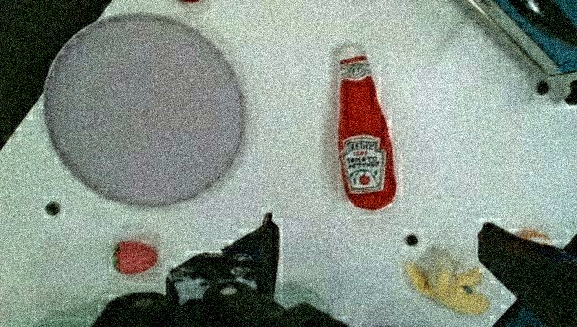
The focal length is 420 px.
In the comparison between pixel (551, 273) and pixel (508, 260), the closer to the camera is pixel (551, 273).
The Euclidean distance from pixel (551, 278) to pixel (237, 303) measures 9 cm.
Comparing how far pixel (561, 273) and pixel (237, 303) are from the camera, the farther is pixel (561, 273).
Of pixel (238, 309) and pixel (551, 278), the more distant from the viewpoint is pixel (551, 278).
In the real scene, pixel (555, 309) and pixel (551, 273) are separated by 1 cm, point to point.
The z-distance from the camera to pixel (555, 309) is 12 cm.
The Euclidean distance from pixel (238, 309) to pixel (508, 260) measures 10 cm.
